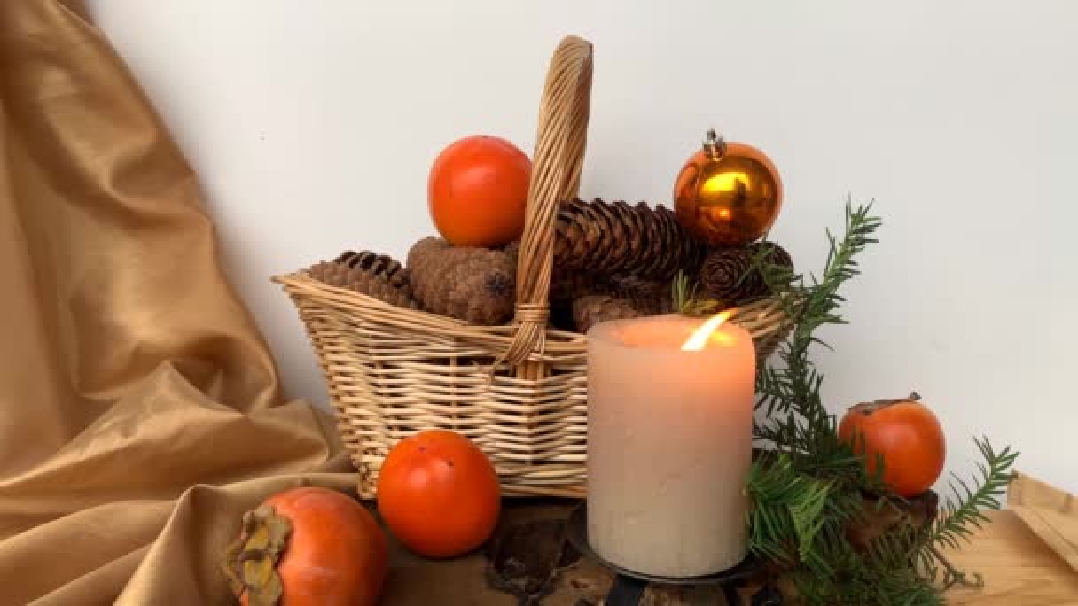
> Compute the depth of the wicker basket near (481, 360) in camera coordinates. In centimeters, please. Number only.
55.5
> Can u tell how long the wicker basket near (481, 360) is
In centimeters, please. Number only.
27.3
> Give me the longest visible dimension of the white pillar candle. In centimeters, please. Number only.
11.6
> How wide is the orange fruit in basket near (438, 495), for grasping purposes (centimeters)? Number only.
6.4
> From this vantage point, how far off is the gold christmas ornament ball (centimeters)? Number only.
55.4
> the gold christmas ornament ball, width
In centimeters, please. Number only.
5.8
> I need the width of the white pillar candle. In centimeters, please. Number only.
7.2
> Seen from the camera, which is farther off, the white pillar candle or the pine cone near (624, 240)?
pine cone
